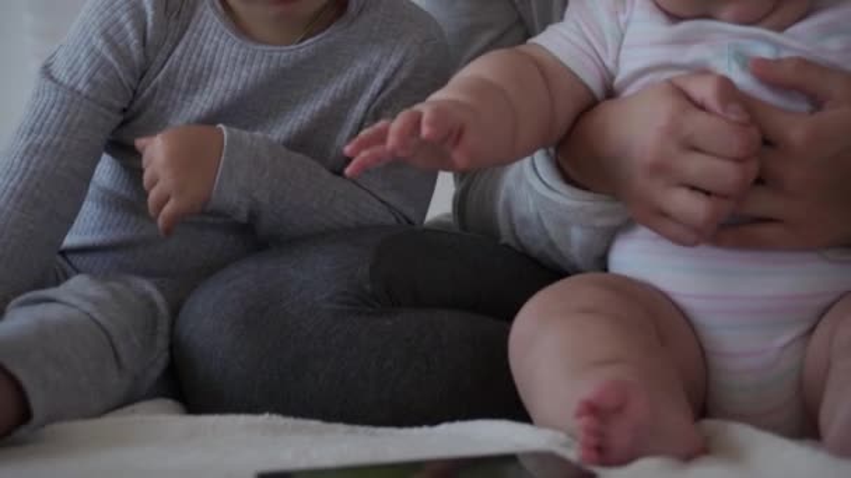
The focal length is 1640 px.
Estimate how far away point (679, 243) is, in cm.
116.2
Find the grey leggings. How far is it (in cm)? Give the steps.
Location: (360, 330)
Edges: (172, 347), (556, 277)
Size in pixels = √((556 − 172)² + (347 − 277)²) = 390 px
Actual size ≈ 29.0 cm
Depth = focal length × actual size ÷ size in pixels = 1640 × 29.0 ÷ 390 = 121.9 cm
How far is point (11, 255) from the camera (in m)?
1.32
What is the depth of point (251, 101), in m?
1.42
